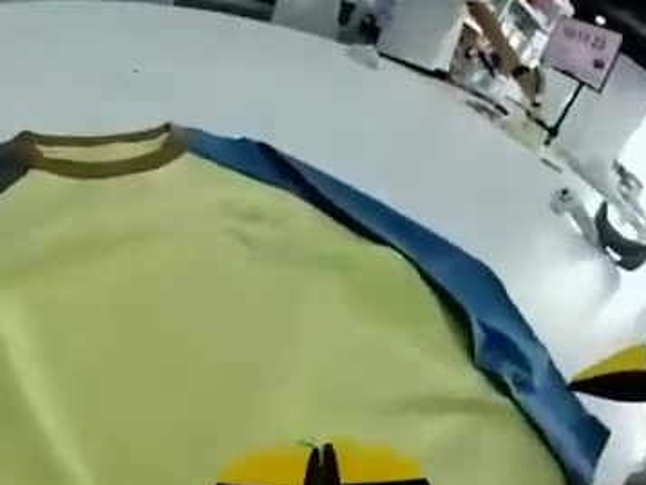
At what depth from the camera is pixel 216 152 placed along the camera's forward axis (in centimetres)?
28.8

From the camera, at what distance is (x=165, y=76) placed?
0.393 m

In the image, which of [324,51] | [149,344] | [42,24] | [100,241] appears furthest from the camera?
[324,51]

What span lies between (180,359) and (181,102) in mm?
289

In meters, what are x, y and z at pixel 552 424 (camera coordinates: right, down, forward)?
(0.159, 0.120, 0.207)

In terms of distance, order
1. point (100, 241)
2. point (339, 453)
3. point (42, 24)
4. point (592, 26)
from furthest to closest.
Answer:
point (592, 26) → point (42, 24) → point (100, 241) → point (339, 453)

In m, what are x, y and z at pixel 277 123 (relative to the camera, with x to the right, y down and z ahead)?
(-0.047, -0.126, 0.393)

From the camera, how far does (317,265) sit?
0.775 feet

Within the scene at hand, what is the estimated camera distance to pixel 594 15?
354.4 centimetres

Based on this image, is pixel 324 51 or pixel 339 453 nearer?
pixel 339 453

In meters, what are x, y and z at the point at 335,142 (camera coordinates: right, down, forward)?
(0.014, -0.111, 0.415)

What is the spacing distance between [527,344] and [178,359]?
0.256 metres

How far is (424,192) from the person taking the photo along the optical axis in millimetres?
410

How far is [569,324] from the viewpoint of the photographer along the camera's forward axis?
33.3cm

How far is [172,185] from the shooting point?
0.239 meters

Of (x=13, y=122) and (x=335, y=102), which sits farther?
(x=335, y=102)

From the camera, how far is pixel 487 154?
732 millimetres

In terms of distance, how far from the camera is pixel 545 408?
219 mm

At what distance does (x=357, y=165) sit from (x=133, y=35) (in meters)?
0.436

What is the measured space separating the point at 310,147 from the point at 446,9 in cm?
134.9

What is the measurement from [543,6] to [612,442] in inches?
197.30

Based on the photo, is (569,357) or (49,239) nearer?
(49,239)

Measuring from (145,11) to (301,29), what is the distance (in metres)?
1.477
